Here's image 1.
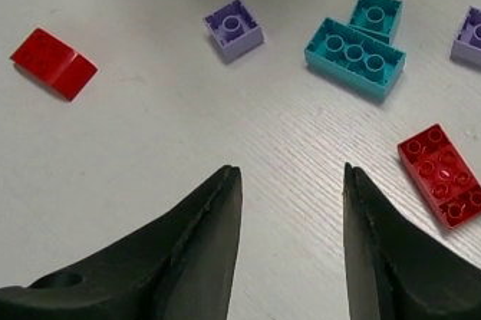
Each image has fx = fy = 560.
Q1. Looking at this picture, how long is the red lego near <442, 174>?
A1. 6.2 cm

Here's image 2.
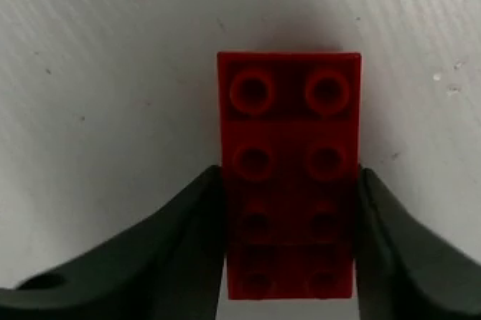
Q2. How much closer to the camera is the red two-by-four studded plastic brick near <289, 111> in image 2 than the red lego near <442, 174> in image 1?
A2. 22.8 cm

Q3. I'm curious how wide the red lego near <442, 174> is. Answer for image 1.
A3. 3.4 cm

